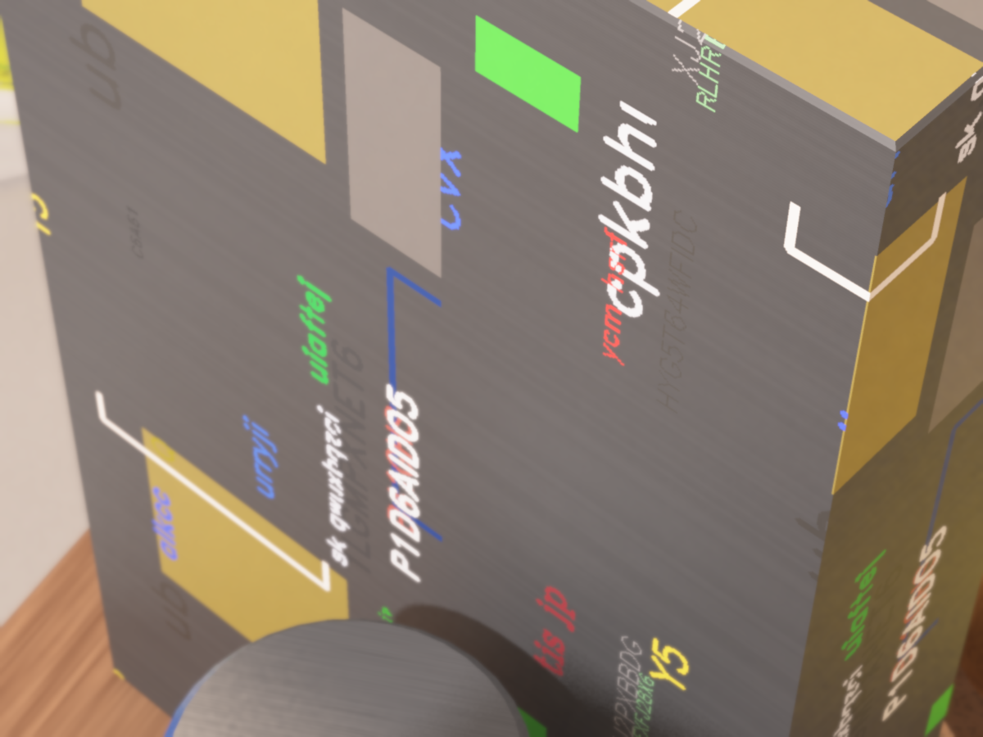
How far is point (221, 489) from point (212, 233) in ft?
0.25

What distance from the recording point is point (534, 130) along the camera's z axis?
359 mm

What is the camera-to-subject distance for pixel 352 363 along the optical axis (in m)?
0.44

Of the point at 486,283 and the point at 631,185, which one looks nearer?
the point at 631,185

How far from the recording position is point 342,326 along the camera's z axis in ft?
1.41

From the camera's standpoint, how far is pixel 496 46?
0.35 meters

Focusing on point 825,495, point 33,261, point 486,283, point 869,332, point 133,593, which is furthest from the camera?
point 33,261

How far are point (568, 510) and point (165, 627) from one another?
18.1 centimetres

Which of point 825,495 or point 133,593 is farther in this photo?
point 133,593

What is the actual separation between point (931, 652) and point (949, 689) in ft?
0.09

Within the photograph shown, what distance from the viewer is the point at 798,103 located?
316 millimetres

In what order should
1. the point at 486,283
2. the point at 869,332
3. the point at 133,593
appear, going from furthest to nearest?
the point at 133,593 > the point at 486,283 > the point at 869,332

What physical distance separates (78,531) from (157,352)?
1.07 meters

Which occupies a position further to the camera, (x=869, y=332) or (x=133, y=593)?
(x=133, y=593)

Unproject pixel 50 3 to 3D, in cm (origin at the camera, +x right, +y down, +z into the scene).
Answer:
(-7.8, -6.4, 43.7)

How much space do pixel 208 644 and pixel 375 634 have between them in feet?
0.40

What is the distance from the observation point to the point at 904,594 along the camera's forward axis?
0.41 metres

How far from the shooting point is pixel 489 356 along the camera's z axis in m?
0.40

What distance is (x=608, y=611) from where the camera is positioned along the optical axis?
0.42 m

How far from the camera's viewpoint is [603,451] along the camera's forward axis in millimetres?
395

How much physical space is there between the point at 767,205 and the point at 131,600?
279mm

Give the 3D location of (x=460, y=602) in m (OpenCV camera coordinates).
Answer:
(-0.006, 0.043, 0.459)

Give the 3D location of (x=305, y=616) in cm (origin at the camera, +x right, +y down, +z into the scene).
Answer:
(-3.8, 5.1, 51.0)
